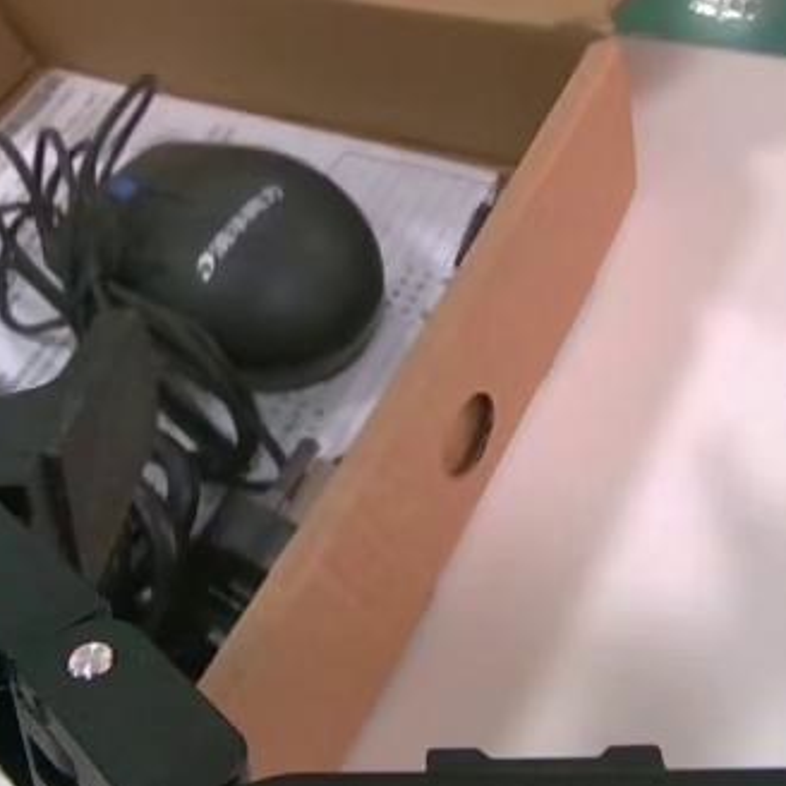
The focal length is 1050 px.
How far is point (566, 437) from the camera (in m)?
0.266
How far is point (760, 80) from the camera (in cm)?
30.9
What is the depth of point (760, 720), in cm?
21.9
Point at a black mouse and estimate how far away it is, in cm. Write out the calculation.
Location: (252, 252)
Edge pixels: (191, 316), (313, 168)
Span in pixels = √((313 - 191)² + (316 - 168)²) = 192 px
Actual span ≈ 5.1 cm
Depth = focal length · actual span / span in pixels = 1050 · 5.1 / 192 = 27.9 cm
